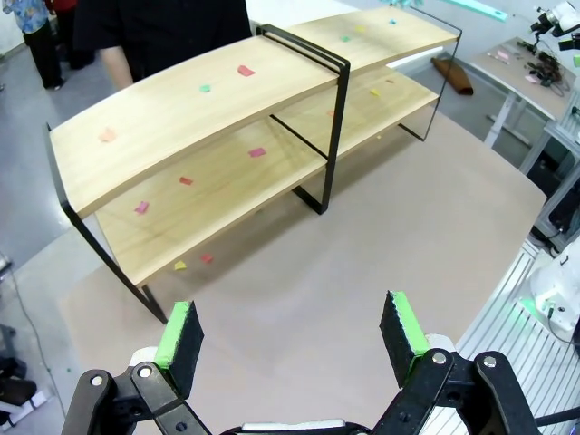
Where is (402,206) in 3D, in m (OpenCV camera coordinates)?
(0.266, -0.038, 0.743)

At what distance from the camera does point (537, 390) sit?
0.595 meters

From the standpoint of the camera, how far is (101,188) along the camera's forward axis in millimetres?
319

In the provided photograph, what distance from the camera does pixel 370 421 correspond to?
1.569 feet

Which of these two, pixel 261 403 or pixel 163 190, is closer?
pixel 261 403

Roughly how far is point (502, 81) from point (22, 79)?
4.633m

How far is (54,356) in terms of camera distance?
4.000 ft

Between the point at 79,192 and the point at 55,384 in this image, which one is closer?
the point at 79,192

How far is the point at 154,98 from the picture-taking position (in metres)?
0.409

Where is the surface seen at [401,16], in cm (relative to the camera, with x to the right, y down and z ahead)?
(25.7, -47.6, 62.7)

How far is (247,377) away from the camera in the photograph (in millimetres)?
523

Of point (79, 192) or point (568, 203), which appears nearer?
point (79, 192)

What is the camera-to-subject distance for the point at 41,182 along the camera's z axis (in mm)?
1815

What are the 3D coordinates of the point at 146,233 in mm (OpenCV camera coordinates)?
(-231, 18, 495)

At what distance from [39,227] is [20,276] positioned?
34.7 cm

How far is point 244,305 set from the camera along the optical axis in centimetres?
59.9

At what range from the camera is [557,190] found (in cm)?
147.1

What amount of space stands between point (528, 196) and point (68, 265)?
205.1 centimetres

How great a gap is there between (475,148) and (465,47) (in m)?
2.467

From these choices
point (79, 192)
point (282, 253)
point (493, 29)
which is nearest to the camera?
point (79, 192)

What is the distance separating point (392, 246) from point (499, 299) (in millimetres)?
388

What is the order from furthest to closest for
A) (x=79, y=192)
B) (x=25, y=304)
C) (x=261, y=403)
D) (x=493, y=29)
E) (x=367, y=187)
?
(x=493, y=29), (x=25, y=304), (x=367, y=187), (x=261, y=403), (x=79, y=192)

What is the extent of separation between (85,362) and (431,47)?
929 millimetres
